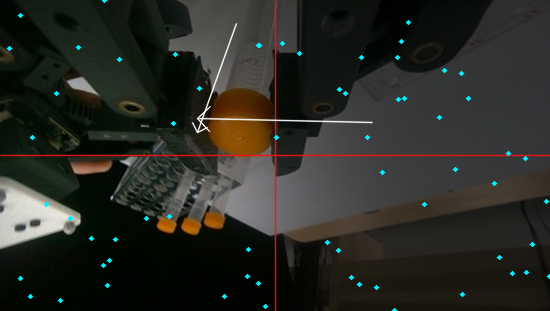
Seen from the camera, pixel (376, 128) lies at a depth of 32.5 cm.
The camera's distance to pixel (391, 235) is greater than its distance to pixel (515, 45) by 192.0 cm.
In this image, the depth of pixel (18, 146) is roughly 14.0 cm.
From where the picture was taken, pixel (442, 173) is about 36.6 cm away.
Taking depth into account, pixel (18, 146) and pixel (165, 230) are 23.0 cm apart.
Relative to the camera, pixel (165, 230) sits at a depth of 34.8 cm.
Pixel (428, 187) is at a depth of 39.7 cm.
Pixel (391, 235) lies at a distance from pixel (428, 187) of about 195.3 cm.
